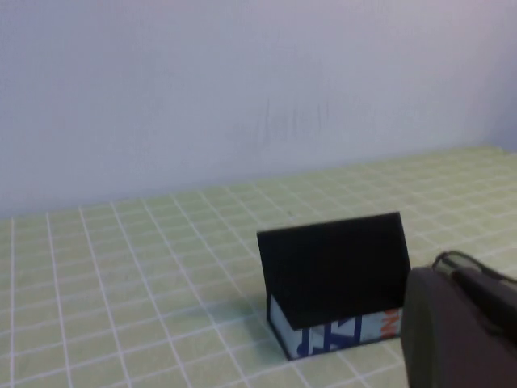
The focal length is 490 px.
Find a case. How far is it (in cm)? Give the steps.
Pixel: (336, 267)
Edge pixels: (328, 221), (346, 348)
Size in the image = √((346 − 328)² + (348 − 221)²) = 128 px
True size ≈ 13.0 cm
Depth = focal length × true size / size in the image = 490 × 13.0 / 128 = 49.8 cm
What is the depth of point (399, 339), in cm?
48.1
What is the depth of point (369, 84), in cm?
91.6
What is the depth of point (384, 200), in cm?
78.7
